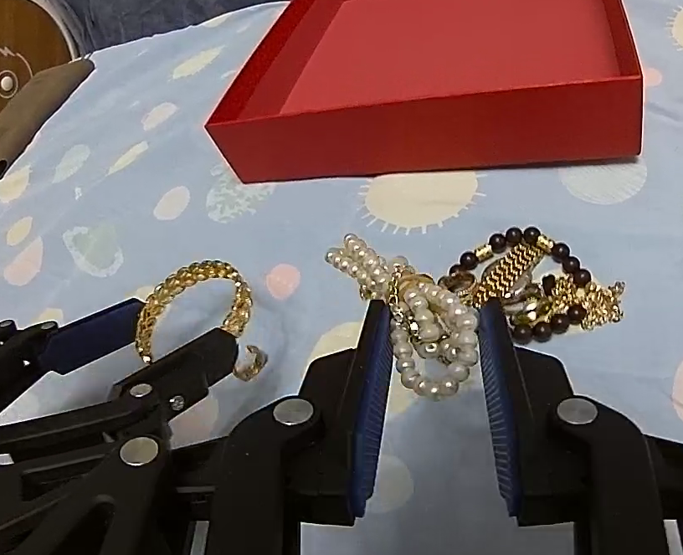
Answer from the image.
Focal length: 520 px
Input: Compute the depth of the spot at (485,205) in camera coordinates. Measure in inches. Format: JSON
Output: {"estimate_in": 9.7}
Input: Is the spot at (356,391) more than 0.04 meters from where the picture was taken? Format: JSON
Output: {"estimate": true}
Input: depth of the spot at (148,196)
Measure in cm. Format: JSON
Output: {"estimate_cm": 35.5}
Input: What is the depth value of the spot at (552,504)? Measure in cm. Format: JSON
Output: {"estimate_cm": 6.7}
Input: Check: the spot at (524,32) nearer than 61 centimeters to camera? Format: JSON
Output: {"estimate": true}
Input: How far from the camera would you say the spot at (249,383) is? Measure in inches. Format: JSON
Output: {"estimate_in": 9.3}
